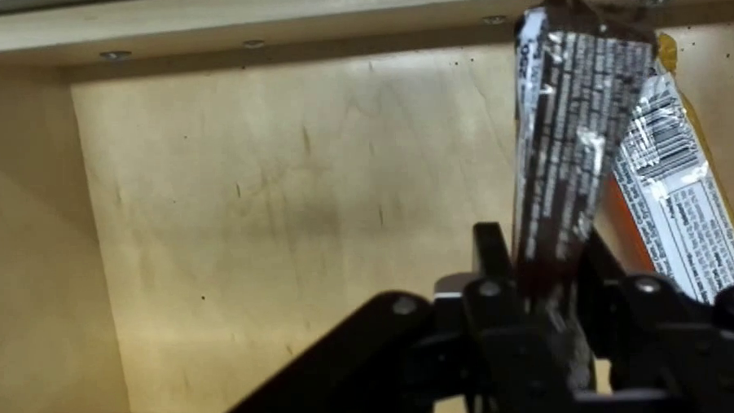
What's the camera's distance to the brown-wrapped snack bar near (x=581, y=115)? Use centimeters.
Approx. 12.9cm.

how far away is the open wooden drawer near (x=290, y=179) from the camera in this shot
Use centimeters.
Approx. 29.8cm.

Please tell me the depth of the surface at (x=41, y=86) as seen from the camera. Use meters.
Approx. 0.306m.

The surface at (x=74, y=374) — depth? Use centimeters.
Approx. 32.0cm.

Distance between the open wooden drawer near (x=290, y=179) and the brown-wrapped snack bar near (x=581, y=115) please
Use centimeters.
Approx. 19.0cm.

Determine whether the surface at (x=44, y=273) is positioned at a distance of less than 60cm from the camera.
Yes.

